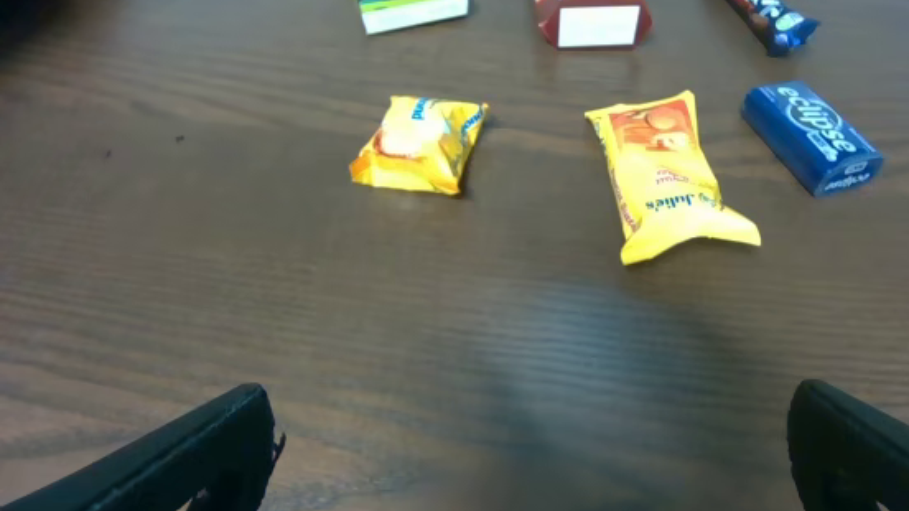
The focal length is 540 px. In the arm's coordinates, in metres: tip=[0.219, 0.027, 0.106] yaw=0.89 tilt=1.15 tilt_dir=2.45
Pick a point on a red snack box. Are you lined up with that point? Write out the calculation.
Red snack box: pixel (590, 7)
Going straight down, the gripper lands: below the image
Error right in the image ≈ 0.045 m
Error up in the image ≈ 0.313 m
Image right, in the arm's axes = (cos(yaw), sin(yaw)) = (cos(0.89), sin(0.89)) = (0.629, 0.777)
Image up, in the arm's axes = (-sin(yaw), cos(yaw)) = (-0.777, 0.629)
Move = error right × image right + error up × image up = 0.045 × (0.629, 0.777) + 0.313 × (-0.777, 0.629) = (-0.215, 0.232) m
New position = tip + move = (0.219, 0.027) + (-0.215, 0.232) = (0.004, 0.259) m
Length of the move = √((-0.215)² + 0.232²) = 0.316 m
Lined up (within 0.02 m)? 0.316 ≥ 0.02, so no
